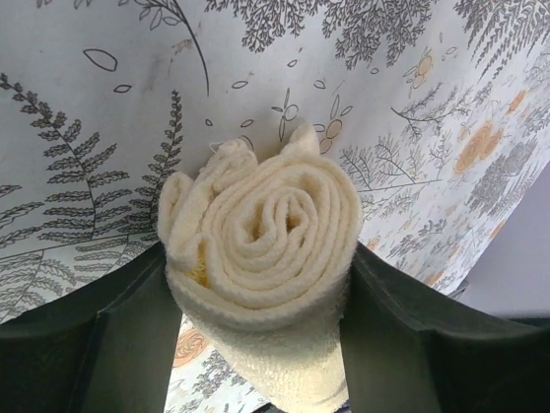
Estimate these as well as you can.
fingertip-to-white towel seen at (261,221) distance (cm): 3
